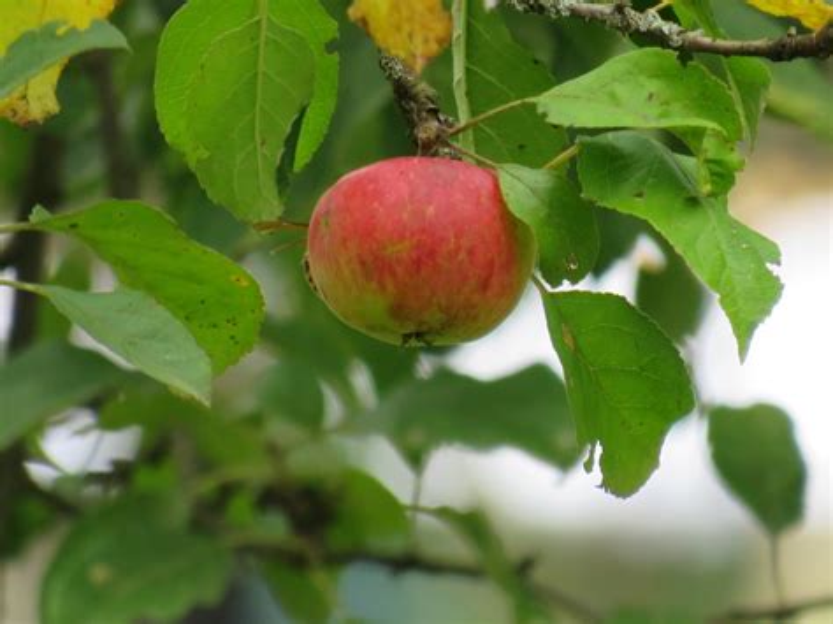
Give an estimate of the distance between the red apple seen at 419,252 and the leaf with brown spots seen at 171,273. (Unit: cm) The distance is about 8.0 centimetres.
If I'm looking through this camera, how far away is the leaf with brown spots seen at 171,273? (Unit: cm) I'd say 84.2 centimetres.
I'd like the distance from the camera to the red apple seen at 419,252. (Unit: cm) The red apple seen at 419,252 sits about 80.9 centimetres away.
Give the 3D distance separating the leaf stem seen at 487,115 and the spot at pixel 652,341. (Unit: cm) The distance is about 8.2 centimetres.
